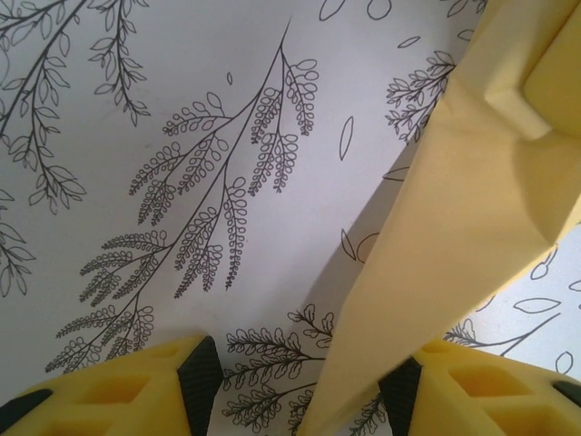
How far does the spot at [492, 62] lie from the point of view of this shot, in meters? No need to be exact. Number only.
0.08
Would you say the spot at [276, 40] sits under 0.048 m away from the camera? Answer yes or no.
No.
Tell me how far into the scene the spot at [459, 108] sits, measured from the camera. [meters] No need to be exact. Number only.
0.08
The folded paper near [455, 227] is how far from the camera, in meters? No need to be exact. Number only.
0.08
